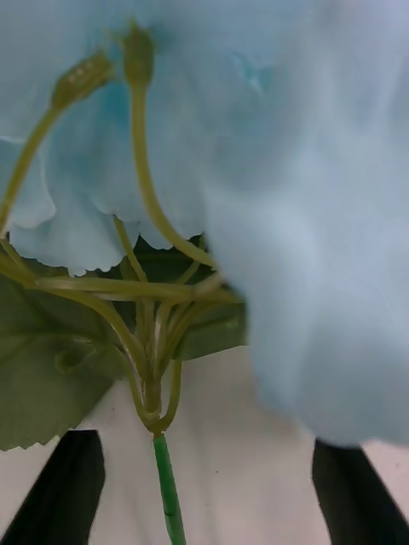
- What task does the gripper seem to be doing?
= It seems to be picking up or handling a bunch of artificial flowers.
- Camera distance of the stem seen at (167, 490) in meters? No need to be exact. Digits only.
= 0.11
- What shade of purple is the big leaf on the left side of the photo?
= It isn't purple; the leaf is green.
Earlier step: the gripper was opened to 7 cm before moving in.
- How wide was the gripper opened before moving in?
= It was opened to 7 cm.
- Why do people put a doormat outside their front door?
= People use it to wipe dirt off their shoes before going inside.
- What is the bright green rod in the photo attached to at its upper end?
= It is attached to the base of the cluster of yellowish-green stems.
